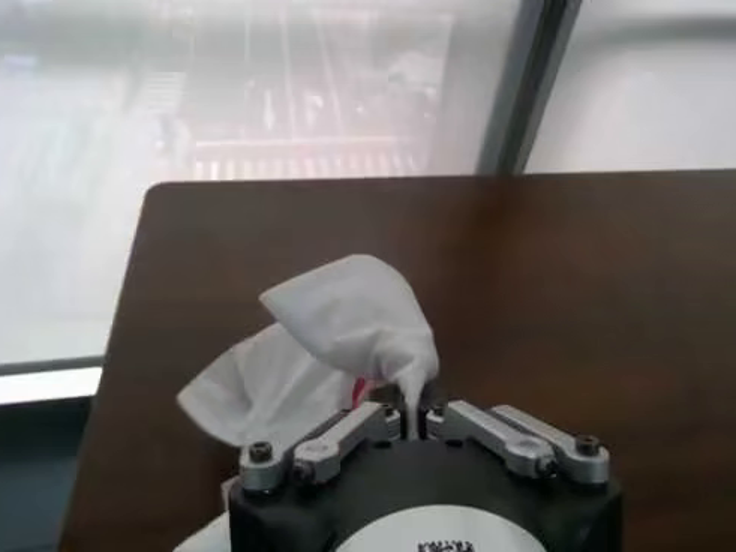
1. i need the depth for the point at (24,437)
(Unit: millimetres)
1092mm.
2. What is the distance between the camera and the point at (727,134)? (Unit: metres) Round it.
0.89m.
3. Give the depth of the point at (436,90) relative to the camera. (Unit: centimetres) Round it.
77cm.
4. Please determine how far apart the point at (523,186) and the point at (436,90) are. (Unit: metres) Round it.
0.24m.
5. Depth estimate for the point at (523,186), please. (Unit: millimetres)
632mm.
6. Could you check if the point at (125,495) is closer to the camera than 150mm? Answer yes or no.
No.
